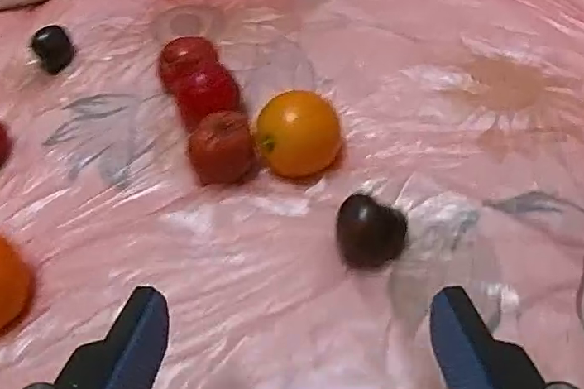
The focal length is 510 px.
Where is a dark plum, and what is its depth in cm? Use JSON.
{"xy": [370, 232], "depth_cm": 18.4}
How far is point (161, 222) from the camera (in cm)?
21.1
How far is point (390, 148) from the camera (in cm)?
22.9
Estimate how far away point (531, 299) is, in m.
0.17
